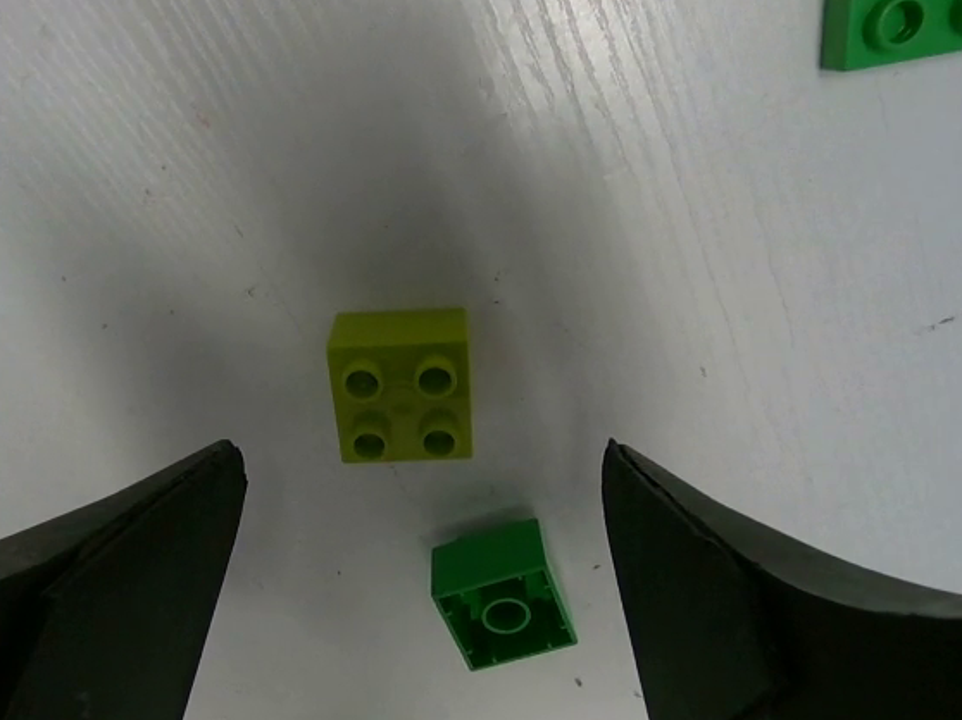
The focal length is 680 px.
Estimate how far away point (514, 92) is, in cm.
14.1
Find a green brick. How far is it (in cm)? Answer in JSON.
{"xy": [399, 366], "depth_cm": 15.0}
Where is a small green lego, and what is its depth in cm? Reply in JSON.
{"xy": [493, 586], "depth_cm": 18.4}
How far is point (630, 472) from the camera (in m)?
0.125
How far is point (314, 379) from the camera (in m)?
0.173
